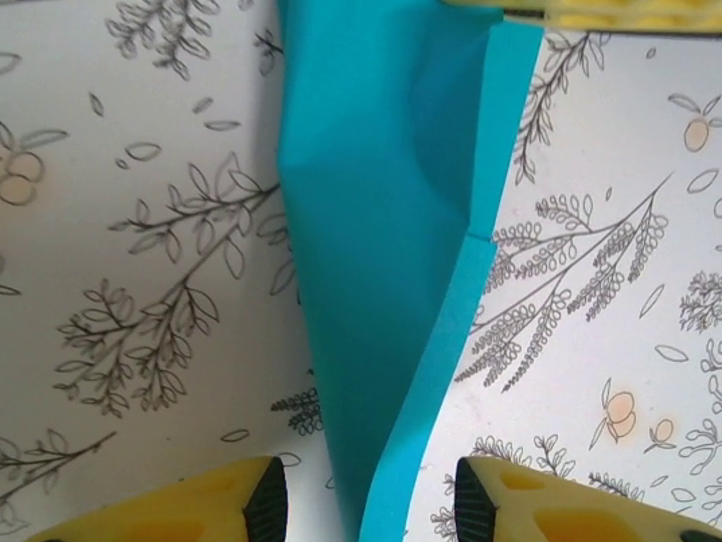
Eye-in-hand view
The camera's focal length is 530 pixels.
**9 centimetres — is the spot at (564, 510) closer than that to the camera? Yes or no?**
yes

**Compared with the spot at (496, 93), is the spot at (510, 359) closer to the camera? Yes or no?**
no

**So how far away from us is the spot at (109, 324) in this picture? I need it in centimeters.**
9.1 centimetres

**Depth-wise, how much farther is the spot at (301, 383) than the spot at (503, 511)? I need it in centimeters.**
3.8 centimetres

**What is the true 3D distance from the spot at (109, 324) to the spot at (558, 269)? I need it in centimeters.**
9.8 centimetres

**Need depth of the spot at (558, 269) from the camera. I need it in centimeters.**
12.5 centimetres

